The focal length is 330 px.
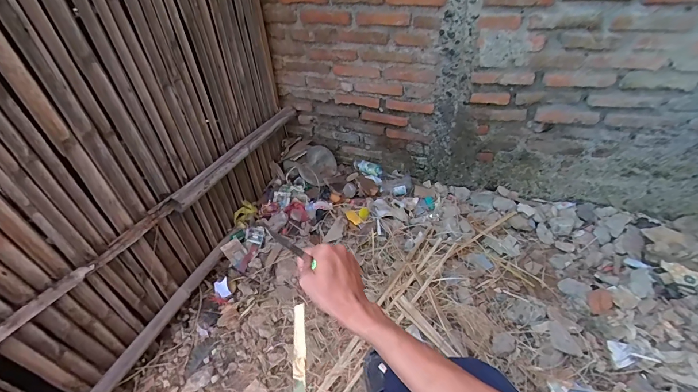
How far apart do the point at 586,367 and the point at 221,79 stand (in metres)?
1.531

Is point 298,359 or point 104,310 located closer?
point 298,359

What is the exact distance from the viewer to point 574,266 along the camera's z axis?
1.293 m

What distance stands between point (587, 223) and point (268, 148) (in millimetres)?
1445

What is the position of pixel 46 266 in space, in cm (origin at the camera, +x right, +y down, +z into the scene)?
(-71.9, 16.9, 78.8)

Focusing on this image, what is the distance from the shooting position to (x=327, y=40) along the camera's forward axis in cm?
144.7

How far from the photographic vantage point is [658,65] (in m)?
1.172

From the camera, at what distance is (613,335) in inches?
41.45

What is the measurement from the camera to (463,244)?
1.318 metres

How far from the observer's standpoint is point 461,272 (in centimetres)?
123.0

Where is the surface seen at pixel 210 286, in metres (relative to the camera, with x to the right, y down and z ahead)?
(-0.529, 0.345, 1.263)

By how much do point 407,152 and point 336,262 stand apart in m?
1.211

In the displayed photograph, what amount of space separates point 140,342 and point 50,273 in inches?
13.58

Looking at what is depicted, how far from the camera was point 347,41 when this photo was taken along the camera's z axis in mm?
1409

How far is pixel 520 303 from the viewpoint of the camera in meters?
1.142

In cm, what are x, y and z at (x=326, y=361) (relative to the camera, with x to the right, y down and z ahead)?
(-6.7, 50.2, 100.3)

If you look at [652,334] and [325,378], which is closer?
[325,378]

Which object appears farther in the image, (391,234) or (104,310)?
(391,234)

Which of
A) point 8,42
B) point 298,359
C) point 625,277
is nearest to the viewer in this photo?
point 298,359

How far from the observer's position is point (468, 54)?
1257mm

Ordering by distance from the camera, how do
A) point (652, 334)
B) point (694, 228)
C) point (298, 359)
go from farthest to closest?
point (694, 228) > point (652, 334) > point (298, 359)

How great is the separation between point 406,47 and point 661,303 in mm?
1293

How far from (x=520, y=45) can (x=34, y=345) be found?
5.557ft
